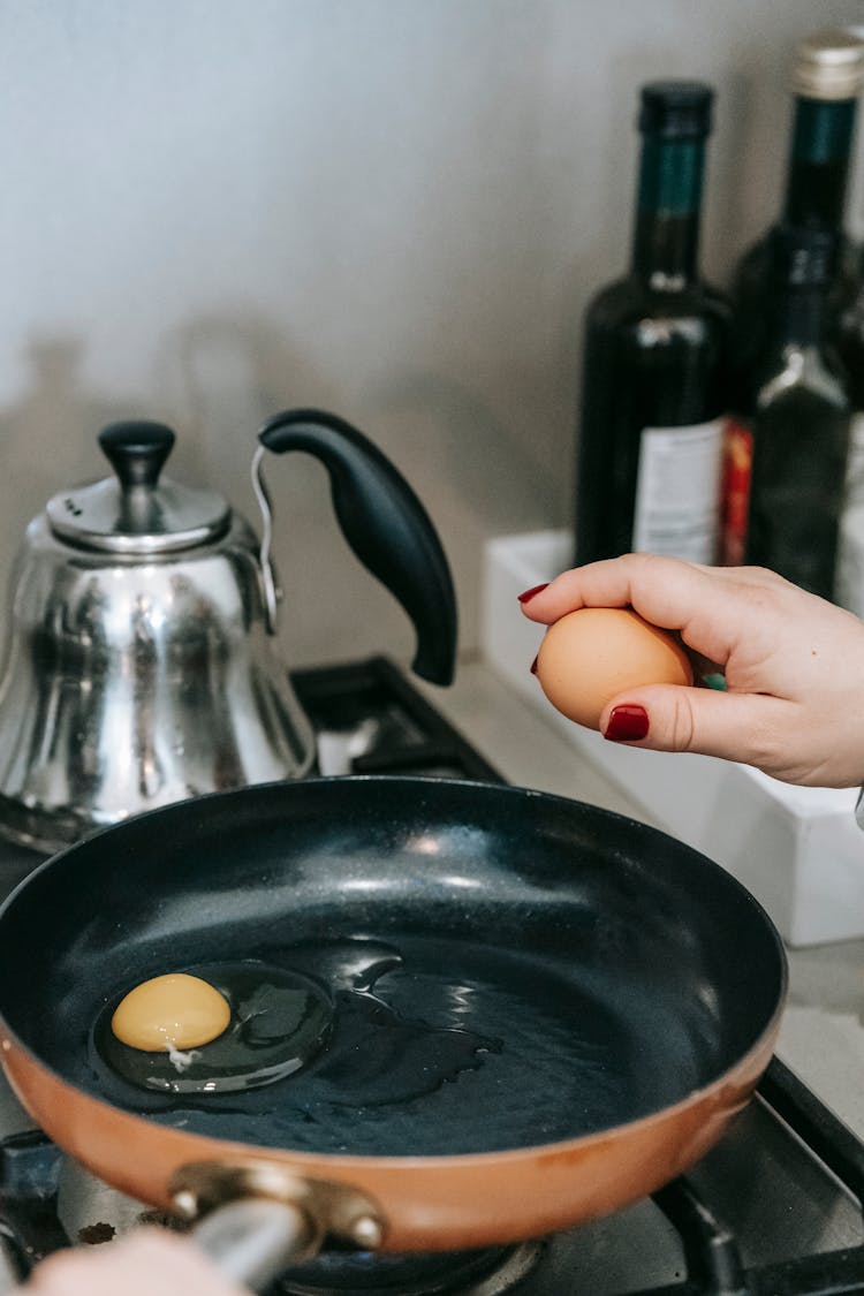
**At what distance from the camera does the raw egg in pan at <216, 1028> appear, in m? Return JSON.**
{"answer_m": 0.921}

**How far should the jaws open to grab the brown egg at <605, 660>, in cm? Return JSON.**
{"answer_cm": 4.5}

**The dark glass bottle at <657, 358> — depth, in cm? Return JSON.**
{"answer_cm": 114.3}

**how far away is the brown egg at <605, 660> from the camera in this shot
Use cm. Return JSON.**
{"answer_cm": 93.0}

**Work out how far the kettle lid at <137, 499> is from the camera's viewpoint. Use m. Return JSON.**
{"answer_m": 1.046}

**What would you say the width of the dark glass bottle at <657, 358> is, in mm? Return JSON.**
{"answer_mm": 66}

